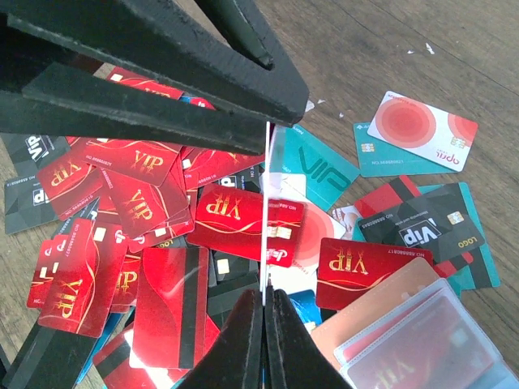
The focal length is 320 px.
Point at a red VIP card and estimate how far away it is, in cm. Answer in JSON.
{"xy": [172, 295], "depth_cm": 23.8}
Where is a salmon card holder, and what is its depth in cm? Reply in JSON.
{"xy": [417, 275], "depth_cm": 23.5}
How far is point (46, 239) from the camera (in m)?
0.273
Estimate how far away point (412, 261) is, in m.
0.240
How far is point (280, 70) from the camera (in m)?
0.089
